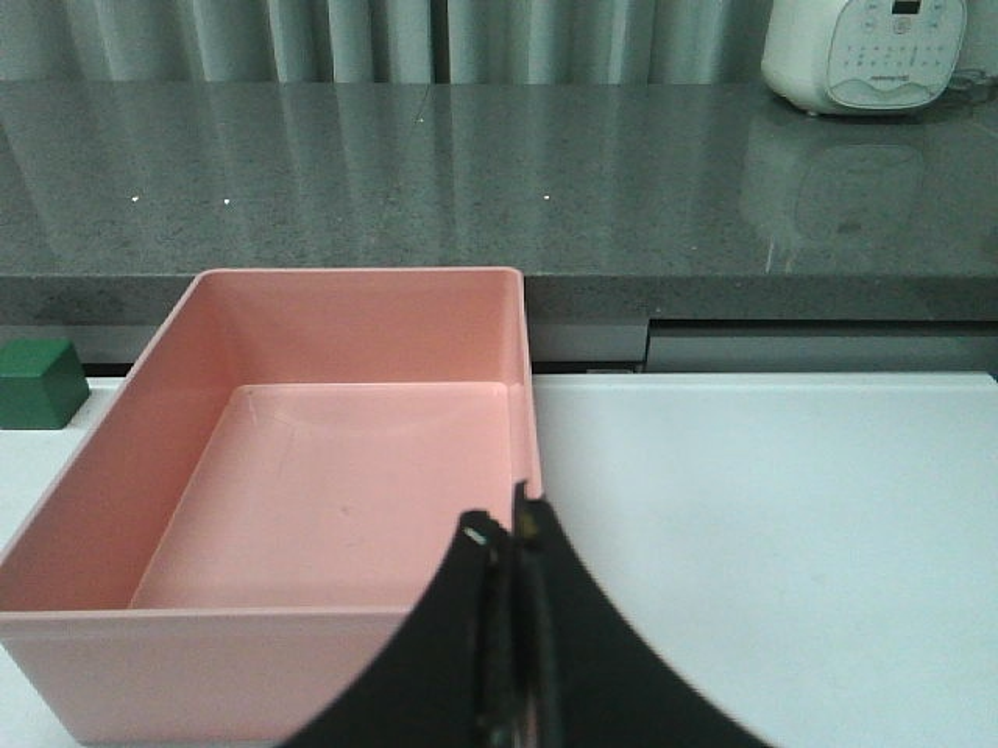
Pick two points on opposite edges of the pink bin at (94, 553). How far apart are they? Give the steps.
Physical span ≈ 36.7 cm
Edges: (48, 702), (486, 268)
Span in pixels = √((486 − 48)² + (702 − 268)²) = 617 px
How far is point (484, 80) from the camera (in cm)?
113.2
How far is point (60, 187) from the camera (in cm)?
73.7
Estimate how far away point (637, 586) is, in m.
0.449
